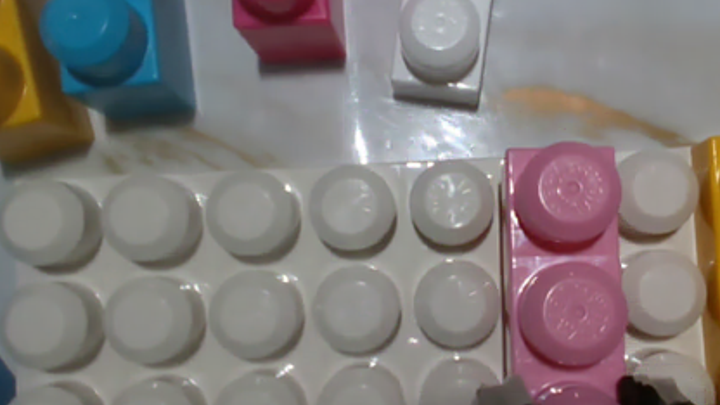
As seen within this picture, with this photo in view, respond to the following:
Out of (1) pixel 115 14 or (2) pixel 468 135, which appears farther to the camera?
(2) pixel 468 135

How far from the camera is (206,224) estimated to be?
264 millimetres

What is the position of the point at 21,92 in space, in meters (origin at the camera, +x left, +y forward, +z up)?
(0.105, 0.260, 0.034)

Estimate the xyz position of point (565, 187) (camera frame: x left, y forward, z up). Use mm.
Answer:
(-51, 193, 4)

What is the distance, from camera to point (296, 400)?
0.244 metres

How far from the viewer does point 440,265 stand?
0.797 ft

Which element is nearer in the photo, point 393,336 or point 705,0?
point 393,336

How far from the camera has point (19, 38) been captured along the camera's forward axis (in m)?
0.263

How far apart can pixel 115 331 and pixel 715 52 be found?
0.743 feet

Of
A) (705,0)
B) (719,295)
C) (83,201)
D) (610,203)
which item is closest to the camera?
(610,203)

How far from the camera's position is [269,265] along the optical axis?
260mm

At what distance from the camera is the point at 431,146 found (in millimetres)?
284

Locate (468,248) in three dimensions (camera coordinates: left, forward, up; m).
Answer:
(-0.035, 0.253, -0.015)

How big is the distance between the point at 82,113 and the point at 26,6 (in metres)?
0.039

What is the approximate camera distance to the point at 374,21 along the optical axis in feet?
0.956

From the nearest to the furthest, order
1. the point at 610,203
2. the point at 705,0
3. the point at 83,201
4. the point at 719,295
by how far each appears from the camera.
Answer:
the point at 610,203 < the point at 719,295 < the point at 83,201 < the point at 705,0

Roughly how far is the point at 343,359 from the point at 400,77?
0.319 feet

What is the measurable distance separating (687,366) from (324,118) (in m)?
0.151

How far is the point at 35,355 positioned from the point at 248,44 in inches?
5.04

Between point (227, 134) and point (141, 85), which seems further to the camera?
point (227, 134)

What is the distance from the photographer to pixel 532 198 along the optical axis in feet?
0.639

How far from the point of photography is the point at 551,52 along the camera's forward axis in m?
0.283
